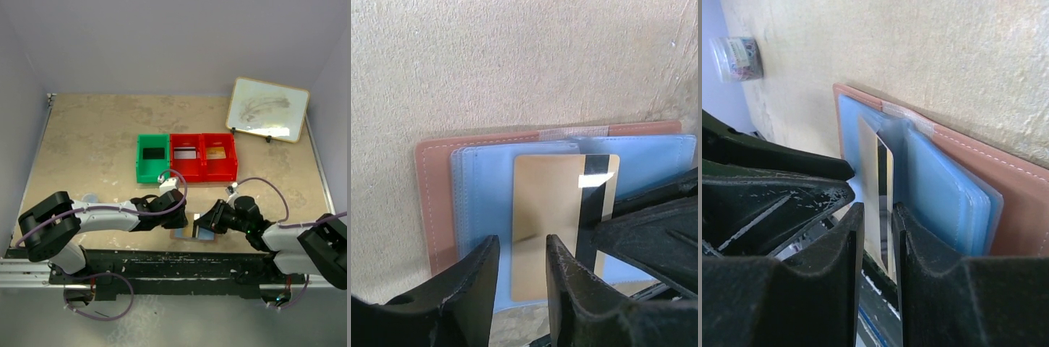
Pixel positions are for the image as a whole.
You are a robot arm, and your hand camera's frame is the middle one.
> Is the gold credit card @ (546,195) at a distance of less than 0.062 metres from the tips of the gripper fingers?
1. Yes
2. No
1.
